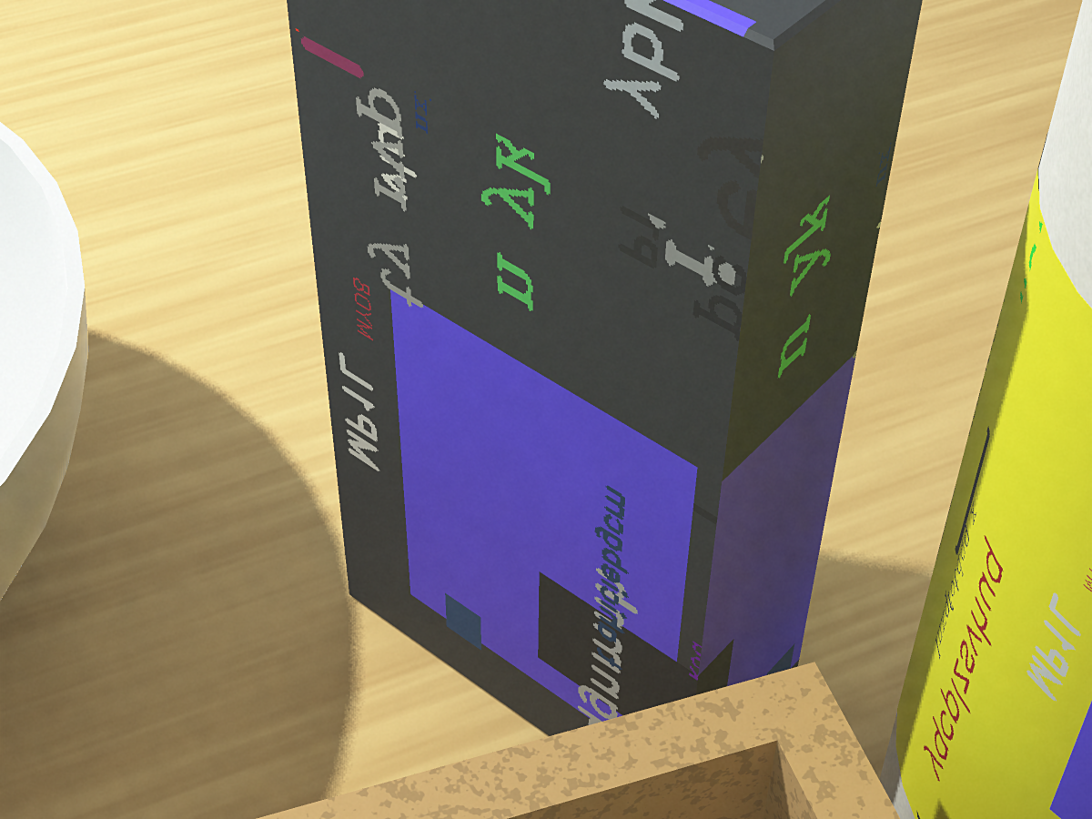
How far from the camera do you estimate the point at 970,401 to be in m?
0.413

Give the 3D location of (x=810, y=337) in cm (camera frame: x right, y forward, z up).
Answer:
(3.9, 26.5, 1.1)

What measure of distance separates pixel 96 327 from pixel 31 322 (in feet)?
0.202

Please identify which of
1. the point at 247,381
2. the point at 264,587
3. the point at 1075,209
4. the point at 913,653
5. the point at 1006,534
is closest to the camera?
the point at 1075,209

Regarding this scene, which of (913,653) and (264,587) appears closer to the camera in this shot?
(913,653)

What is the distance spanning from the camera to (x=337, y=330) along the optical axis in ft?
1.031

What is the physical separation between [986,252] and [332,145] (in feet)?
0.723

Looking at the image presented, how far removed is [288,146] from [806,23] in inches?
11.06

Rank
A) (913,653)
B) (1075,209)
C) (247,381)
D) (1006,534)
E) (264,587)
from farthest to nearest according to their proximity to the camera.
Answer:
(247,381) → (264,587) → (913,653) → (1006,534) → (1075,209)

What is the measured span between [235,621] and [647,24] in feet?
0.612

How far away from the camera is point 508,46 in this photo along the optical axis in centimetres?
24.2

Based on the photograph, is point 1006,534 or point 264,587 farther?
point 264,587

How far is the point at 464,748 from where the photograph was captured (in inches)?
13.62

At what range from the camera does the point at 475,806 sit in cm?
25.1

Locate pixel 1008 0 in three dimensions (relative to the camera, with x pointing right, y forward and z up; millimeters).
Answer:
(136, 530, 120)

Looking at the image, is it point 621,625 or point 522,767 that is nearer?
point 522,767

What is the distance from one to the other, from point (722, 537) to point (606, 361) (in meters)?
0.034

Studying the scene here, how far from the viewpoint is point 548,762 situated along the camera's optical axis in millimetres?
256

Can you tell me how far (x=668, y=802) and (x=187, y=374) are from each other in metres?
0.196

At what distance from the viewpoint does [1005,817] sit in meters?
0.262

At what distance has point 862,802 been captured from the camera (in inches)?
9.92

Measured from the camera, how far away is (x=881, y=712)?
353 millimetres

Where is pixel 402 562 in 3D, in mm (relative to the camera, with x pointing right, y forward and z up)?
(-28, 347, -30)
